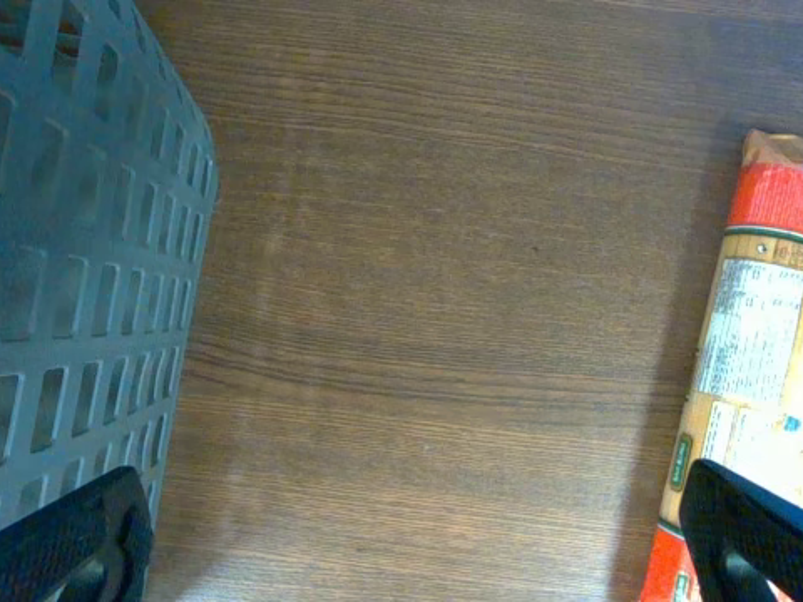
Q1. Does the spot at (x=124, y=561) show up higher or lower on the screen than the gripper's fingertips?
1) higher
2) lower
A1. 2

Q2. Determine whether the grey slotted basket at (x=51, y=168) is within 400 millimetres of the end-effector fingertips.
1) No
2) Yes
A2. 2

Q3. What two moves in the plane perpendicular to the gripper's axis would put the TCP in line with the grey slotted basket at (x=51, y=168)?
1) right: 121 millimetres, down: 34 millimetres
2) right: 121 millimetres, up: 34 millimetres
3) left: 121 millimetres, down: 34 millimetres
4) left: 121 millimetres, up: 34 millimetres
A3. 4

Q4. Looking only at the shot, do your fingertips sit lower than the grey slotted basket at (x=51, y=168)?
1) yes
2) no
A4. 1

